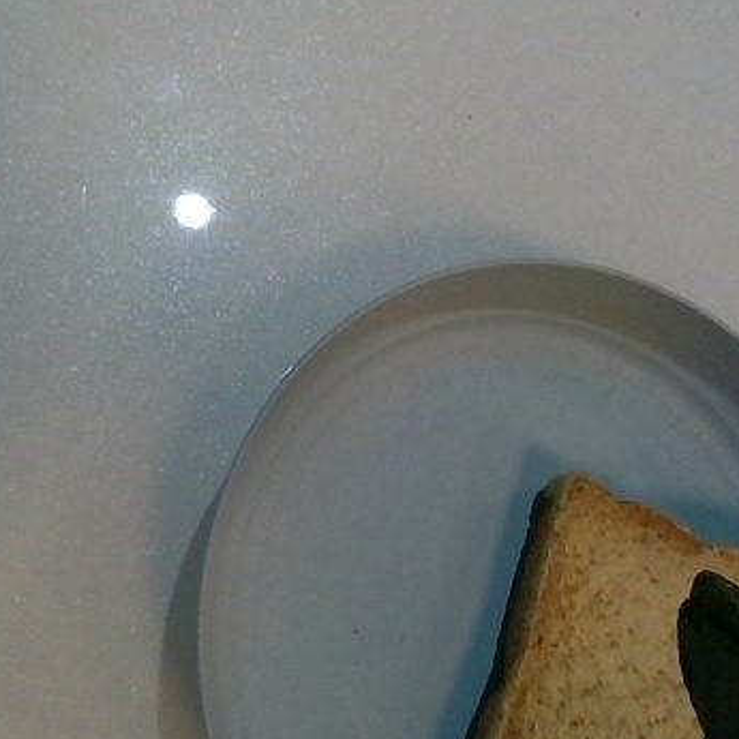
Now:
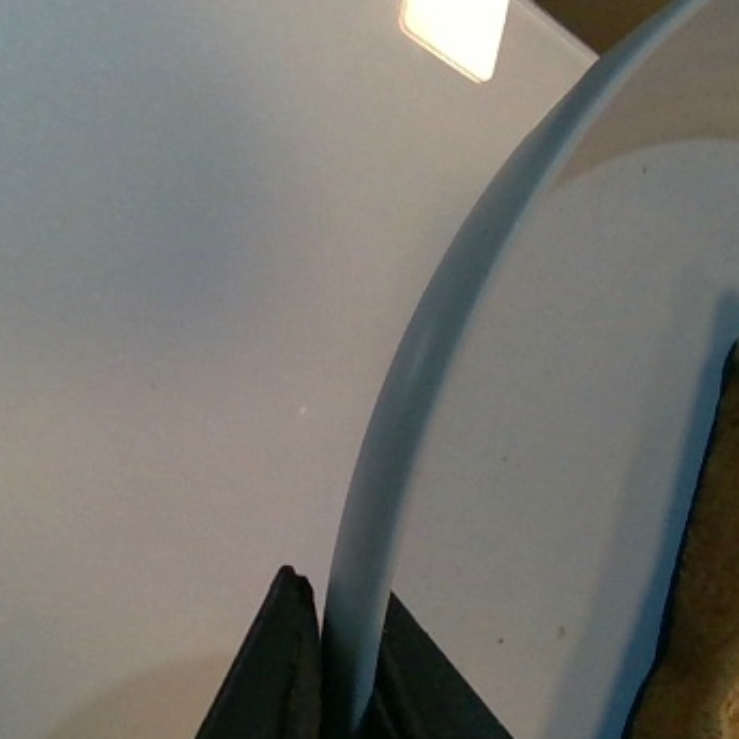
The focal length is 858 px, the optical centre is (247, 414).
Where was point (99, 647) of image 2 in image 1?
out of view
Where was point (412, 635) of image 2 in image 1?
on the gripper
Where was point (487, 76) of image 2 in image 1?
out of view
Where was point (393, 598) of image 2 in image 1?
on the gripper
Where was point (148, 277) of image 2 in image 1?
out of view
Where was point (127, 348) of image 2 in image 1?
out of view
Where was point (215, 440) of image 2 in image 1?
out of view
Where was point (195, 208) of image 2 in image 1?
out of view
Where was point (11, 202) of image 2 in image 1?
out of view
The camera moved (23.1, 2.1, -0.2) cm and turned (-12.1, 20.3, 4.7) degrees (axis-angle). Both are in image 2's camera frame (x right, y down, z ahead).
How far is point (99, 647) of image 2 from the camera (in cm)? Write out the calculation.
Same point in image 1: out of view, so can't triangulate
Depth by eye ≈ 36.8 cm
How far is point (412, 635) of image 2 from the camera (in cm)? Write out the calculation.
Same point in image 1: it moves with the camera, so can't triangulate
Depth by eye ≈ 8.5 cm
